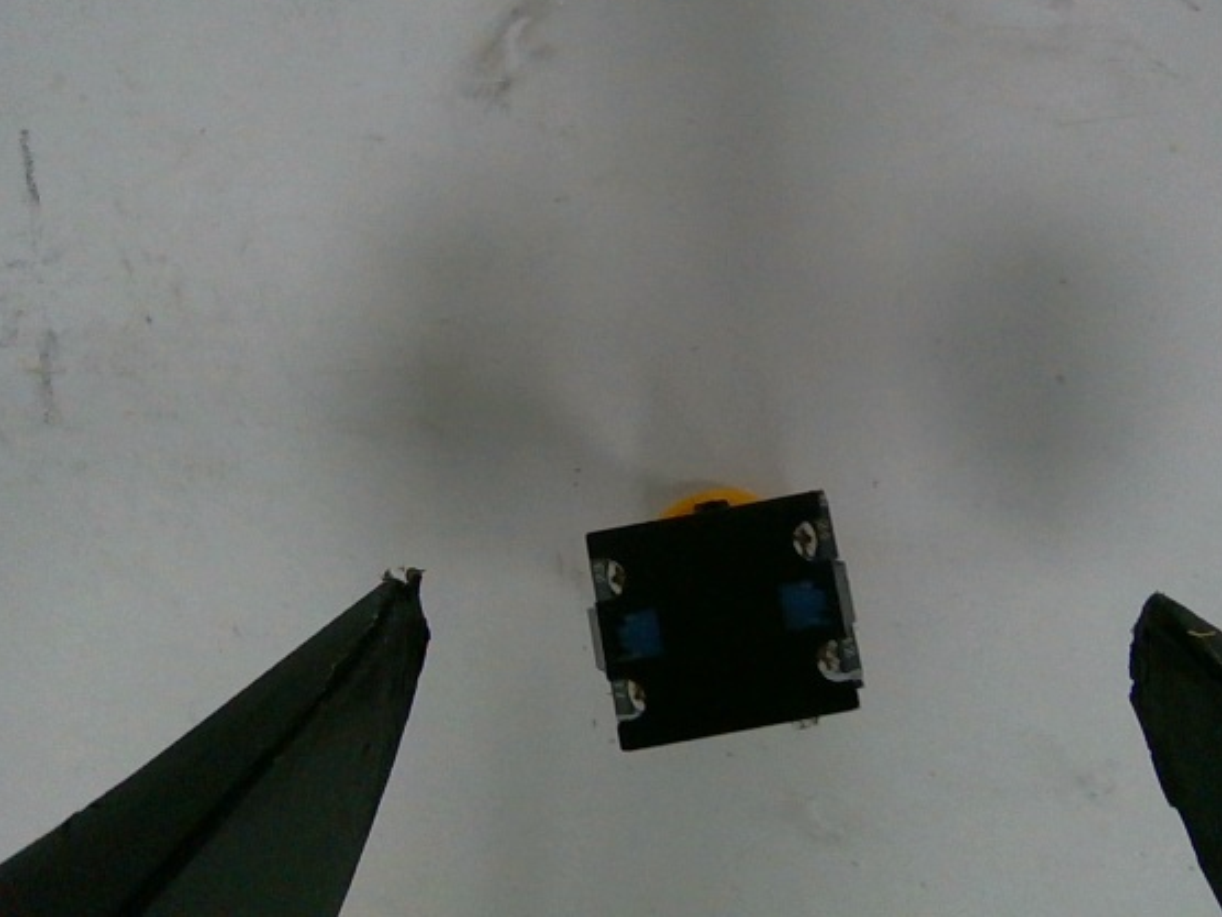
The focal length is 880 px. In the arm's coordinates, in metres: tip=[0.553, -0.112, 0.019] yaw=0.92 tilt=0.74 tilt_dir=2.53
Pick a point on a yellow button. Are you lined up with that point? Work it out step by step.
Yellow button: pixel (724, 616)
Where the gripper would land if it went straight down: (755, 587)
Offset right in the picture ≈ -0.004 m
Offset up in the picture ≈ -0.004 m
Picture right, in the arm's axes = (cos(yaw), sin(yaw)) = (cos(0.92), sin(0.92)) = (0.606, 0.796)
Picture up, in the arm's axes = (-sin(yaw), cos(yaw)) = (-0.796, 0.606)
Move = offset right * picture right + offset up * picture up = -0.004 * (0.606, 0.796) + (-0.004) * (-0.796, 0.606) = (0.001, -0.006) m
New position = tip + move = (0.553, -0.112) + (0.001, -0.006) = (0.554, -0.118) m
Distance to move = sqrt(0.001^2 + (-0.006)^2) = 0.006 m
Lined up (within 0.02 m)? 0.006 < 0.02, so yes
